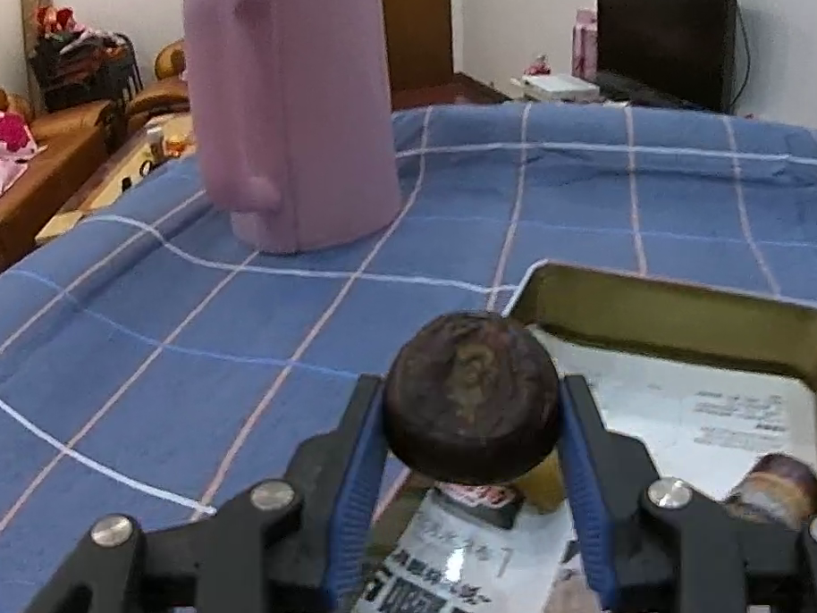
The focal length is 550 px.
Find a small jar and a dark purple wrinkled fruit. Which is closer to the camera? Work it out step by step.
Small jar: at (778, 488), depth ≈ 14.7 cm
Dark purple wrinkled fruit: at (471, 398), depth ≈ 10.4 cm
Compare the depths: 10.4 < 14.7
Answer: dark purple wrinkled fruit
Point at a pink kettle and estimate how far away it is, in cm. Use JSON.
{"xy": [295, 99], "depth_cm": 32.8}
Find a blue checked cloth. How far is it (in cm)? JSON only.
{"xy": [130, 323], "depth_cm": 28.4}
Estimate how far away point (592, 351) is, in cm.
26.5
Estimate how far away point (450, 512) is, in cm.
18.0
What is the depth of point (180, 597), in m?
0.062
